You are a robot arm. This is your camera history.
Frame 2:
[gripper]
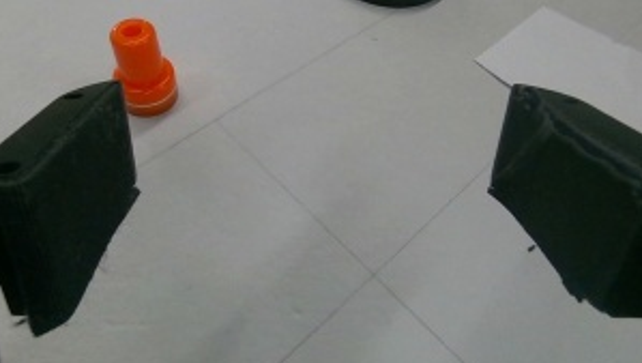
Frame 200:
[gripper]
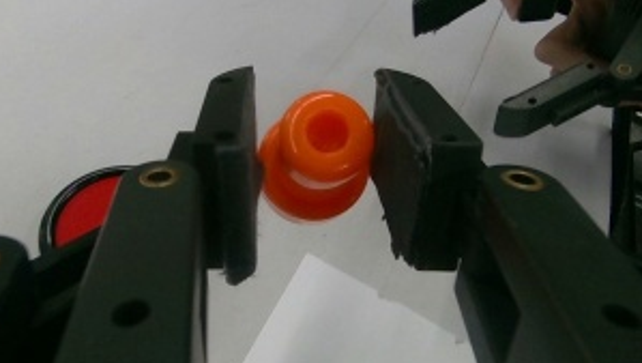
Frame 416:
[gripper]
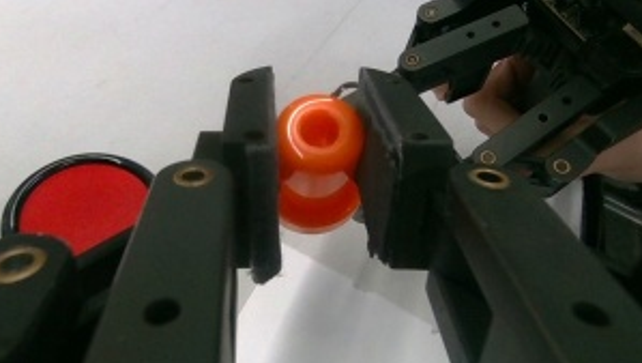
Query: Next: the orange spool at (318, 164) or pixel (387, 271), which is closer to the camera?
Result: orange spool at (318, 164)
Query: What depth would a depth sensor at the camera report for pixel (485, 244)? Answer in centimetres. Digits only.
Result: 6.4
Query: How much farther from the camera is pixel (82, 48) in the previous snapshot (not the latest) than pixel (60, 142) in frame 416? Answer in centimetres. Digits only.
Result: 5.2
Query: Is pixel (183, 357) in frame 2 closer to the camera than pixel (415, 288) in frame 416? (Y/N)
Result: Y
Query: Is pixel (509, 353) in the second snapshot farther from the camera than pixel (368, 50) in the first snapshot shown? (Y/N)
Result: N
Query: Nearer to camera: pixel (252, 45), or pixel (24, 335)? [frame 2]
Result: pixel (24, 335)
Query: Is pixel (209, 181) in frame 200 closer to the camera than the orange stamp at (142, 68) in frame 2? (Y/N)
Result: Y
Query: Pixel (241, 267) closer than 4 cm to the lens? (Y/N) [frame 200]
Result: N
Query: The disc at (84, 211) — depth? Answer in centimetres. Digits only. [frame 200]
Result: 20.5
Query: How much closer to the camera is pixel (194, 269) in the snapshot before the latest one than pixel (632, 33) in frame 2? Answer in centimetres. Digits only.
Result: 19.7
